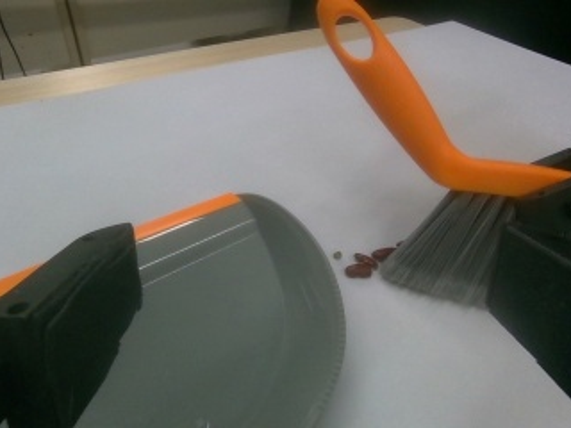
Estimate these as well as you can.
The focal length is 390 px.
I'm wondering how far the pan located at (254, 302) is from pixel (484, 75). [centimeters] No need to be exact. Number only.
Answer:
42
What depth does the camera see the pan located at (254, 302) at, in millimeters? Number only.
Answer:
197
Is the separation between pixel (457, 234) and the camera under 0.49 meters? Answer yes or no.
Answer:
yes
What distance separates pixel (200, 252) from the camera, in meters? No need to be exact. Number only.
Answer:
0.21
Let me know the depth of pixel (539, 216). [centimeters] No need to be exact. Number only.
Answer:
19
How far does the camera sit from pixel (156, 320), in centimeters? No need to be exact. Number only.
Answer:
18
